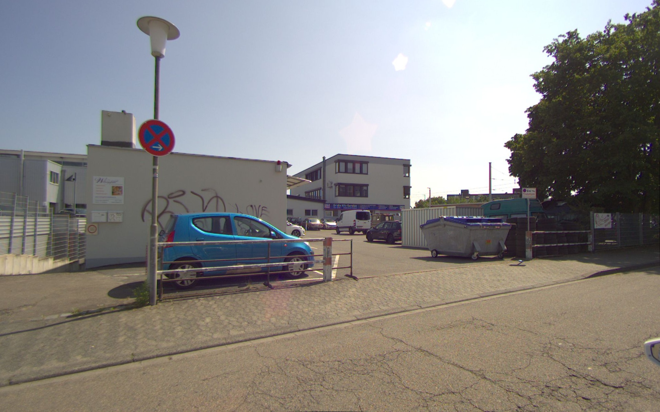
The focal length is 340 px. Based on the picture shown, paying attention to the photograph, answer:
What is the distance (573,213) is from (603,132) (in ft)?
24.1

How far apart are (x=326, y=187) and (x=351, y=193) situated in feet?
17.6

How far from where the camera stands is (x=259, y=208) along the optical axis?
465 inches

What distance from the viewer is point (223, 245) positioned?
22.6 feet

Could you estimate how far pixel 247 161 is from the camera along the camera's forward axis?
11.7 m

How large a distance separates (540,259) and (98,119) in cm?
1439

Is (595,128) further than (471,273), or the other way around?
(595,128)

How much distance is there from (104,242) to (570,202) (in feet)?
69.7

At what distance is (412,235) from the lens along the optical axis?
19.2 meters

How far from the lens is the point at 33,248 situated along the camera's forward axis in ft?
44.9

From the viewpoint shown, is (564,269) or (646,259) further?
(646,259)

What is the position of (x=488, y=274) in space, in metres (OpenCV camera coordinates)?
(3.86, 1.57, 8.35)

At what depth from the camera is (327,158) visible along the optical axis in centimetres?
5527

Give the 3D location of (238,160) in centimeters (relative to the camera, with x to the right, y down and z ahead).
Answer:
(-323, -157, 1160)

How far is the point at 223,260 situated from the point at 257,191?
520cm

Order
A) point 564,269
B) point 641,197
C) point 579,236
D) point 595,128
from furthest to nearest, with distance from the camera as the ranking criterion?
point 641,197 → point 595,128 → point 579,236 → point 564,269

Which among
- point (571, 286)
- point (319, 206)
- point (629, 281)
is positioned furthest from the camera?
point (319, 206)

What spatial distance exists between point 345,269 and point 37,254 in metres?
13.7

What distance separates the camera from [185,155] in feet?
36.1

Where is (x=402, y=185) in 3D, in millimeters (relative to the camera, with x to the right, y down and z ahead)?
(11464, -3663, 55578)

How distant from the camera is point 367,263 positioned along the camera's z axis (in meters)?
9.77

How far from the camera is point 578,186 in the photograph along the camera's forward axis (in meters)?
19.8
